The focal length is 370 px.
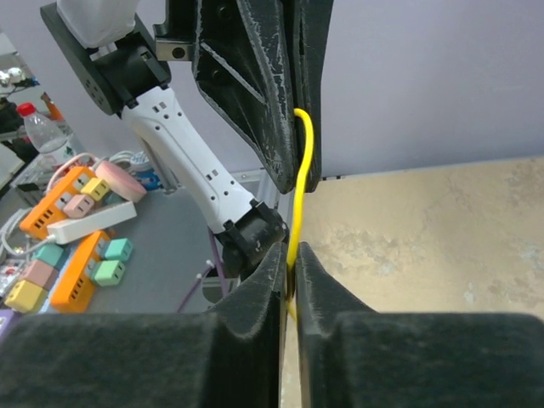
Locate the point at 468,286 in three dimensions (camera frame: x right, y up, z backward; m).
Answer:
(0.278, -0.116, -0.501)

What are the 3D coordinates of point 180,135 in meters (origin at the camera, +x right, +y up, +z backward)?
(-0.113, 0.085, -0.467)

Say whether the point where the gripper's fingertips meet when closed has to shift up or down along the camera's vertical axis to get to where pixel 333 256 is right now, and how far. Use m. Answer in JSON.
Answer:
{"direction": "down", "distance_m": 0.069}

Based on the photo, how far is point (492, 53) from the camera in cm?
58.8

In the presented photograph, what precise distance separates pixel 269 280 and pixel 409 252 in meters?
0.52

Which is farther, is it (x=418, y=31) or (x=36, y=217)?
(x=36, y=217)

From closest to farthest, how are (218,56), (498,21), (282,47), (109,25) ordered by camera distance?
(282,47), (218,56), (109,25), (498,21)

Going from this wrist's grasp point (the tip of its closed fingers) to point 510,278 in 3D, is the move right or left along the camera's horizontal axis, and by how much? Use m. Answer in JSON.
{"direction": "right", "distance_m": 0.327}

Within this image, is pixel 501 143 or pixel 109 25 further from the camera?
pixel 501 143

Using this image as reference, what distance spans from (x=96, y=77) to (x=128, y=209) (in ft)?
1.28

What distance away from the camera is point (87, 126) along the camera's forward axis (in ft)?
2.88

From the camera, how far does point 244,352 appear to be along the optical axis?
4.5 cm

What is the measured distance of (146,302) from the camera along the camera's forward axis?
2.034ft

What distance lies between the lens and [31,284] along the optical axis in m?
0.62

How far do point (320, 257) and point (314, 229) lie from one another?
0.216ft

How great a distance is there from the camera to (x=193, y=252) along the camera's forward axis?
2.231 ft

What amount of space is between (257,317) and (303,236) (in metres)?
0.58

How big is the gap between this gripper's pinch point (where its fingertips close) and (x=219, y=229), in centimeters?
34.9

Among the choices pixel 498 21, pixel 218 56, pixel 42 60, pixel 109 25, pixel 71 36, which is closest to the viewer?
pixel 218 56

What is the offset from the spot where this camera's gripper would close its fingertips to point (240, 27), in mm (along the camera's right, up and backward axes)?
(-21, 93, -11)

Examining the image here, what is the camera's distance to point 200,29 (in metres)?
0.16

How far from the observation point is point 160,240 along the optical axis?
724 millimetres

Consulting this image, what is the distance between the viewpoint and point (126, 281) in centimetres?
66.6

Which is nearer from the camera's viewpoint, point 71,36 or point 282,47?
point 282,47

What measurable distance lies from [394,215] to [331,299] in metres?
0.59

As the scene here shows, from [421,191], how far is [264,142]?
57.5 cm

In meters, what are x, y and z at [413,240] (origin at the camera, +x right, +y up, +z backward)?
(0.230, -0.059, -0.584)
